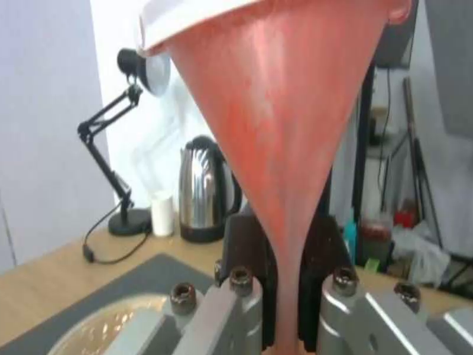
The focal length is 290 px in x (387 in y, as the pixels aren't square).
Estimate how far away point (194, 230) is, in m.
0.88
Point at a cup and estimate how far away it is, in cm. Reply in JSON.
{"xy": [162, 205], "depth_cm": 89.0}
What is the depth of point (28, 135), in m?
1.09
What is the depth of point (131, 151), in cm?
120.4
